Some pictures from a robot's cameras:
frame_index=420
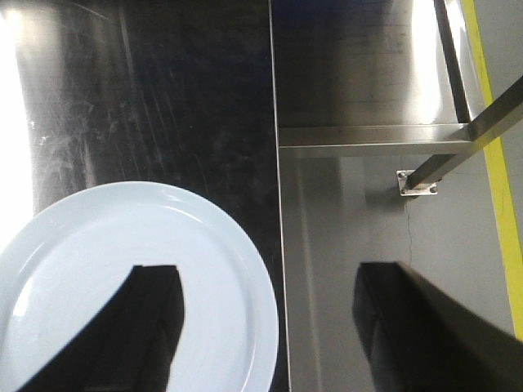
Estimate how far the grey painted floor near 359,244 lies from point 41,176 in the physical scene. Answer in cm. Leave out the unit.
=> 91.9
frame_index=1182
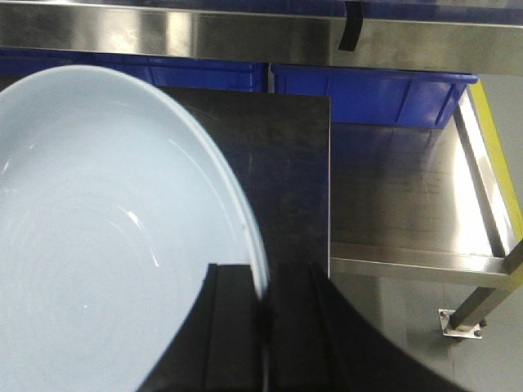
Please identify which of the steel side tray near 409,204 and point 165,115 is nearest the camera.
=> point 165,115
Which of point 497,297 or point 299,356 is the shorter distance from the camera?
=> point 299,356
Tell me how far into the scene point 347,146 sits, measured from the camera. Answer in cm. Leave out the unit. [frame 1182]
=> 106.6
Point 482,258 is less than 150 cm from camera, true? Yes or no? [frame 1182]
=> yes
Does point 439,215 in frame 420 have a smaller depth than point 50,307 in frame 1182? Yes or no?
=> no
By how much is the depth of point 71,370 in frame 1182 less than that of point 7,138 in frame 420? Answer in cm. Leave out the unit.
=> 14.1
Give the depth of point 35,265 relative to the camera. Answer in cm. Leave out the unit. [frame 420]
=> 26.0
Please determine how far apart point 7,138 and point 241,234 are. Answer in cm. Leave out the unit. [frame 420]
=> 18.9
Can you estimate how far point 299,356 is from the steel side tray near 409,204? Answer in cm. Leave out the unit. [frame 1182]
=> 90.6
